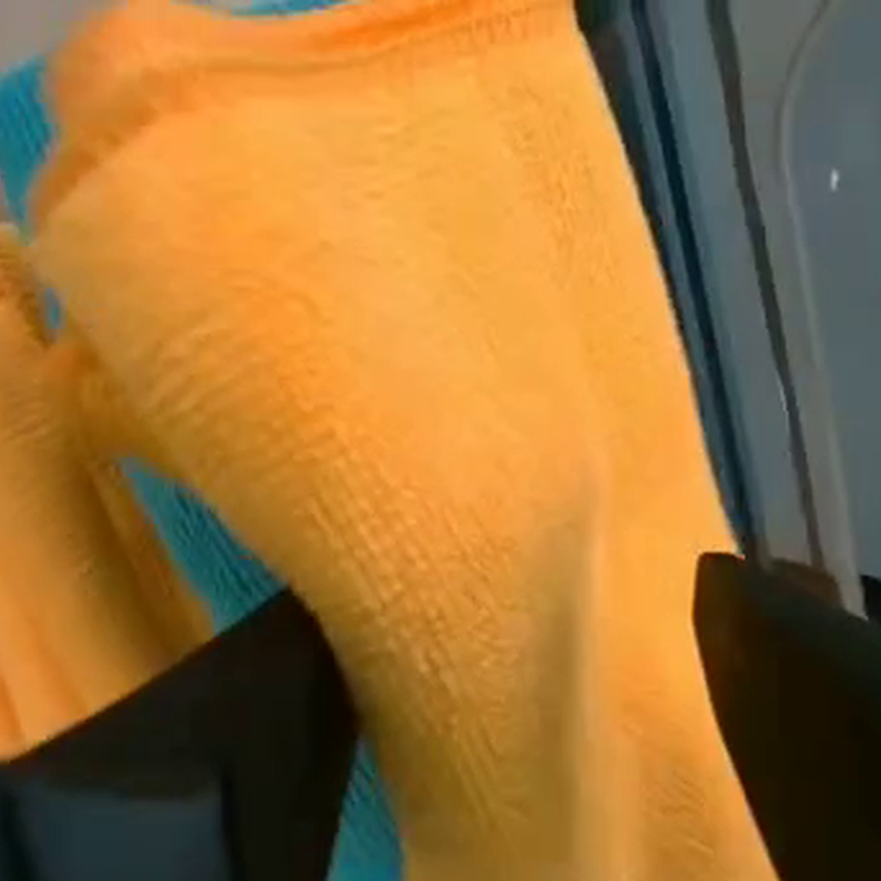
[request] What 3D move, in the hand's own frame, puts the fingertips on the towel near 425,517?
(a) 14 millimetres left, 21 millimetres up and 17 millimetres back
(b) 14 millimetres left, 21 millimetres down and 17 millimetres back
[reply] (a) 14 millimetres left, 21 millimetres up and 17 millimetres back
